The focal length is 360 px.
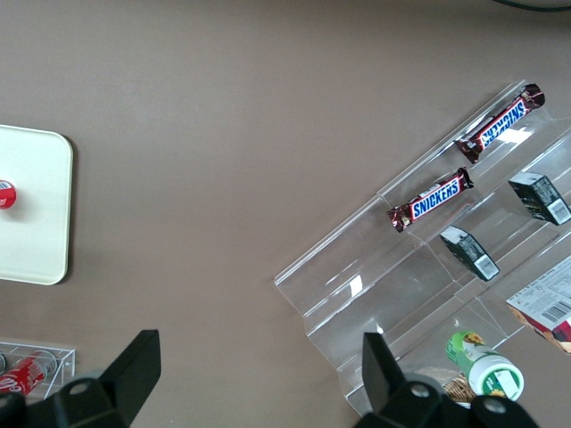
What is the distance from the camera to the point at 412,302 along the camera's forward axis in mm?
618

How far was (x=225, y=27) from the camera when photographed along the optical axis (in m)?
0.559

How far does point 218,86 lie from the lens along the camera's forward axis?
0.574 metres

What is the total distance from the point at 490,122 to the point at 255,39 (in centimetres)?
37.9

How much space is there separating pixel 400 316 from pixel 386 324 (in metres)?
0.027

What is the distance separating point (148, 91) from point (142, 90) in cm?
1.0

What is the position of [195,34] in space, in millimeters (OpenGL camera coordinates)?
(-150, 279, -561)

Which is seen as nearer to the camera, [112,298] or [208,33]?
[208,33]

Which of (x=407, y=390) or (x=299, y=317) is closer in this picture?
(x=407, y=390)

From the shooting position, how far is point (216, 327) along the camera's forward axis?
62.8 cm

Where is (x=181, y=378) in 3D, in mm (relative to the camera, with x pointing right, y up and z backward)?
(-197, -301, -641)

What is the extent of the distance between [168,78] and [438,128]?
44.6 centimetres

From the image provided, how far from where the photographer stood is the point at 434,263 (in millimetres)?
607

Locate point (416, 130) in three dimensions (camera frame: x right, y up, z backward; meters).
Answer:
(0.206, 0.133, -0.584)

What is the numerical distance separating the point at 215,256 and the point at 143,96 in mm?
288

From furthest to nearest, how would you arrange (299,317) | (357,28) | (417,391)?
(299,317) > (357,28) > (417,391)

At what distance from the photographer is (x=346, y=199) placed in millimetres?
598

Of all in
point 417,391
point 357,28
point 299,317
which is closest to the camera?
point 417,391

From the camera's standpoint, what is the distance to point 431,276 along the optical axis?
614 mm

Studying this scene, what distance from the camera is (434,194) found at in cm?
52.6

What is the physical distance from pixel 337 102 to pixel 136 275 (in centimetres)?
45.0

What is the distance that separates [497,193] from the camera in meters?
0.583
